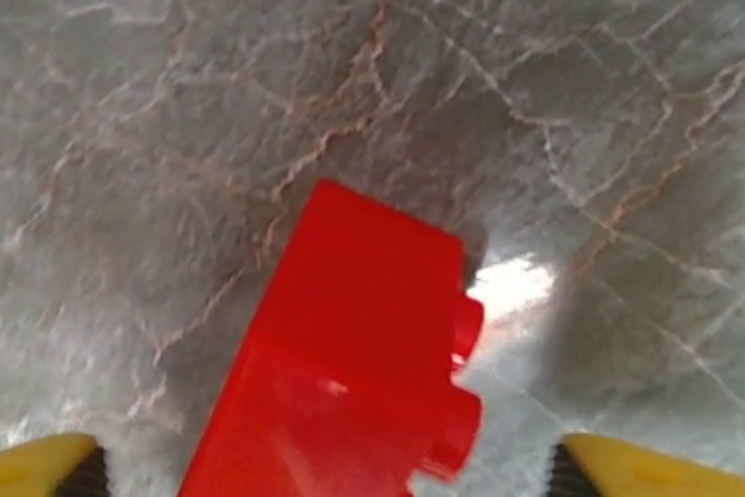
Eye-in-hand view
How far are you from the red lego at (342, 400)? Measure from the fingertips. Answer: around 3.1 cm
